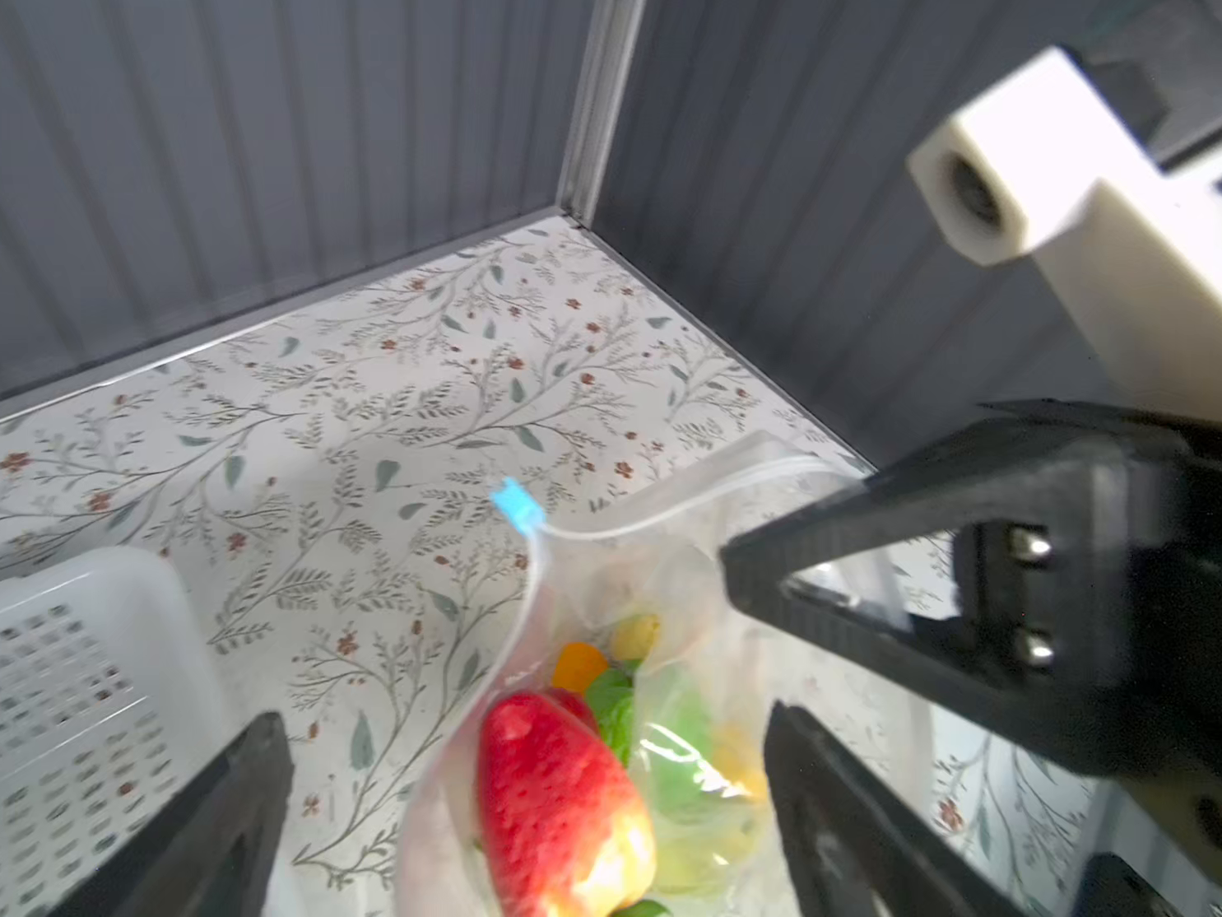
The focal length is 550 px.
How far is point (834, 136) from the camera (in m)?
0.511
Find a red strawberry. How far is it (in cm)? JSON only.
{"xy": [564, 819], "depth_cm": 17.4}
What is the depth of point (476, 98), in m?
0.589
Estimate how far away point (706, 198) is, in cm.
63.8
